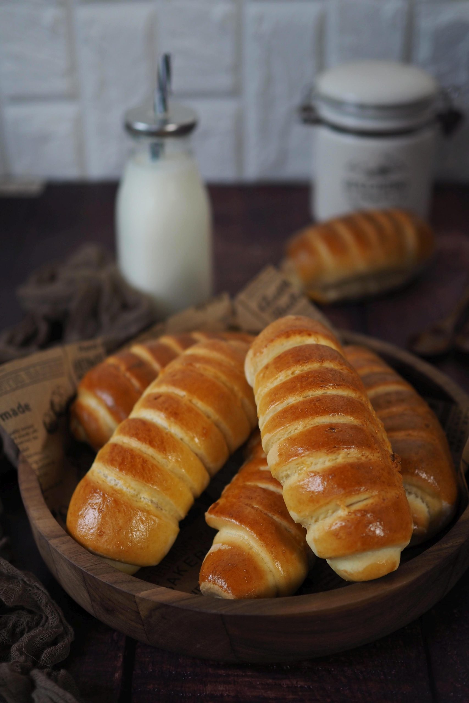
Sanity check: how long is the glass milk bottle at (164, 206) really?
A) 0.48 metres B) 0.81 metres C) 0.17 metres D) 0.29 metres
C
length the golden brown bread roll at (329, 448) please
A) 0.64 metres B) 0.29 metres C) 0.14 metres
C
Measure the width of the golden brown bread roll at (329, 448) from the image.
A) 0.06 metres B) 0.09 metres
A
Please work out how wide the glass milk bottle at (164, 206) is.
A) 0.06 metres B) 0.04 metres
A
camera to the glass milk bottle at (164, 206) distance pls
A) 0.35 metres B) 0.74 metres
B
